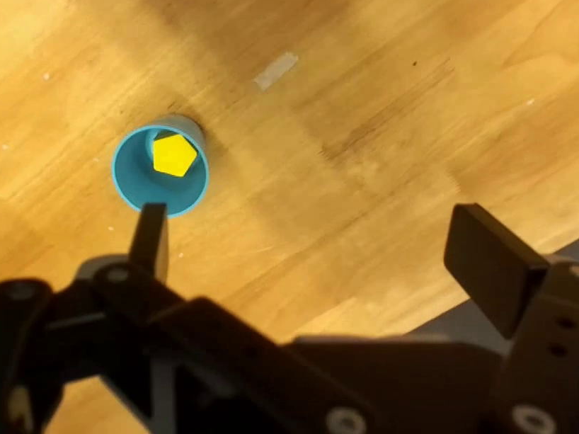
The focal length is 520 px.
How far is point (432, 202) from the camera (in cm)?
49.1
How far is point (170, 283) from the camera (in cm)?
54.2
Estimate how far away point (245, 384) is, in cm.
7.6
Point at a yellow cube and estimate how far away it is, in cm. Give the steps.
Pixel: (174, 156)
Edges: (152, 155), (197, 155)
Apparent span = 197 - 152 = 45 px
Physical span: about 4.0 cm
Distance = focal length * physical span / apparent span = 520 * 4.0 / 45 = 46.2 cm
